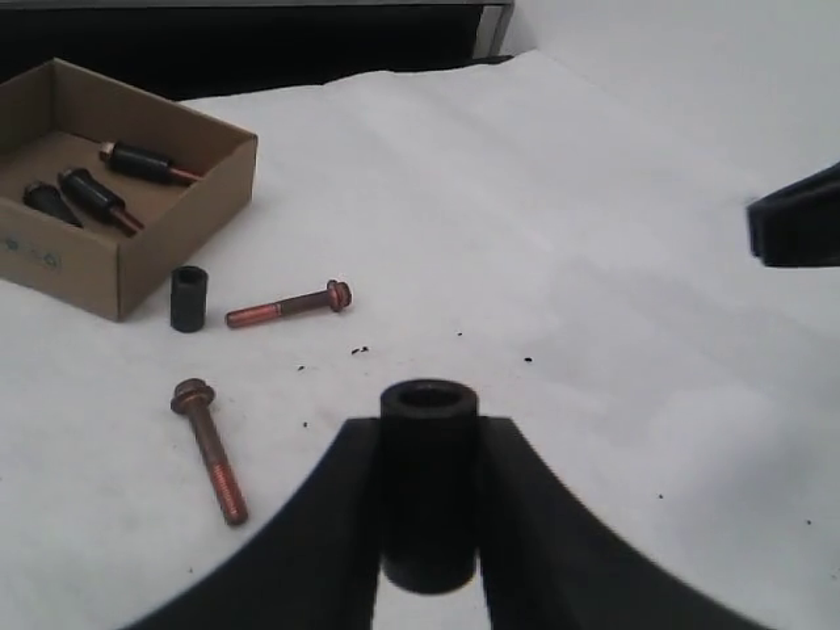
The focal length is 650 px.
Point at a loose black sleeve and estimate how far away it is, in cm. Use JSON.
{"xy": [188, 297], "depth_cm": 33.5}
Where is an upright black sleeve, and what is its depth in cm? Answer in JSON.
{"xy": [429, 520], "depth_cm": 10.4}
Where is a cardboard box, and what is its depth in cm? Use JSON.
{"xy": [156, 255], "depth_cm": 35.2}
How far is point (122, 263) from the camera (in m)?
0.319
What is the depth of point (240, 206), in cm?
44.2
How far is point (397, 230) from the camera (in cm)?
47.5
